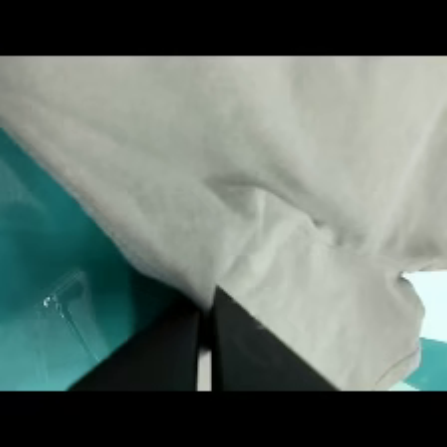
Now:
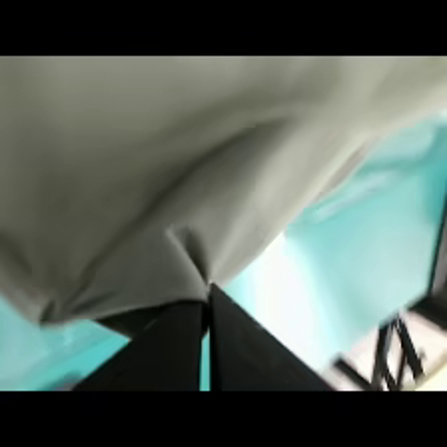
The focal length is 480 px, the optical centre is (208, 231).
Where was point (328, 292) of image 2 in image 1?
out of view
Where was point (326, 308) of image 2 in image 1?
out of view
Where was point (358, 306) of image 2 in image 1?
out of view
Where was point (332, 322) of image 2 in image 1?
out of view
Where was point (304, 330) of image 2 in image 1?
out of view
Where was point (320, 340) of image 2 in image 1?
out of view
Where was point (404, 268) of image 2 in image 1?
out of view
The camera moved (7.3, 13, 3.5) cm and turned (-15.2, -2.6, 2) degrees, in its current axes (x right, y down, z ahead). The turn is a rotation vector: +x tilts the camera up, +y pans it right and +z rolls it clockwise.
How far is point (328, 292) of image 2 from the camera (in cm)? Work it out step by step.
Same point in image 1: out of view, so can't triangulate
Depth by eye ≈ 44.4 cm
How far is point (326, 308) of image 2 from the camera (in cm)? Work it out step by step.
Same point in image 1: out of view, so can't triangulate
Depth by eye ≈ 45.0 cm
